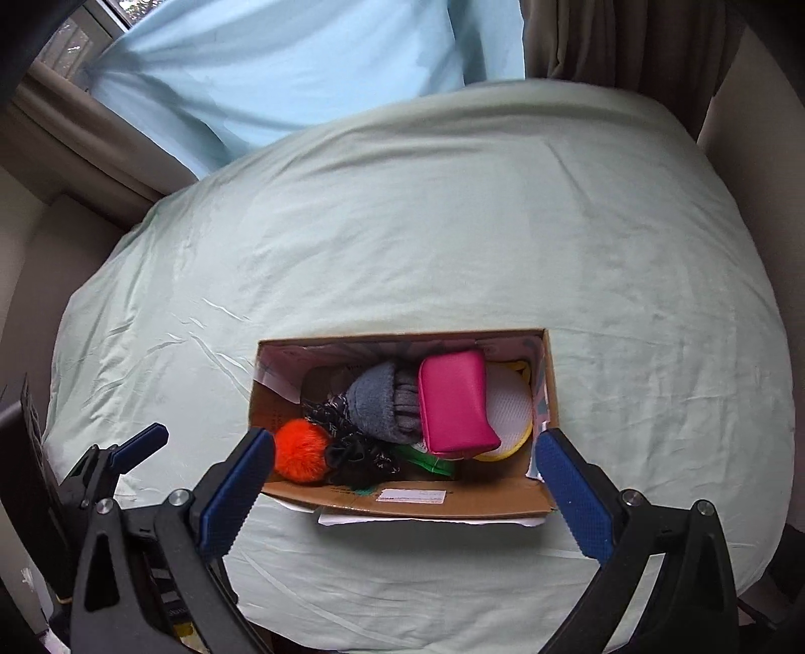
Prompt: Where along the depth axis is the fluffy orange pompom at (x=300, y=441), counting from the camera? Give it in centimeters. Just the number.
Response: 31.3

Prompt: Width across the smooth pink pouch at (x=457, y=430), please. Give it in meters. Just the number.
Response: 0.062

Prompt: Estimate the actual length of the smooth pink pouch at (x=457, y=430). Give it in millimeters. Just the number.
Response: 99

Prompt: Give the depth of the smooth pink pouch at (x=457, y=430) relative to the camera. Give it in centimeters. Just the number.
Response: 26.4

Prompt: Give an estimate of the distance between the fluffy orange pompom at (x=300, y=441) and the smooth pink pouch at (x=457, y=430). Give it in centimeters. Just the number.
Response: 16.9

